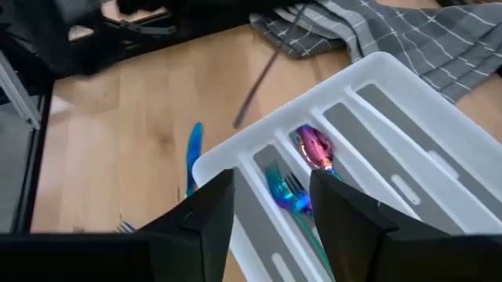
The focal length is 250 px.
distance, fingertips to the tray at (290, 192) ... 8.4 inches.
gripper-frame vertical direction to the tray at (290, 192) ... Down.
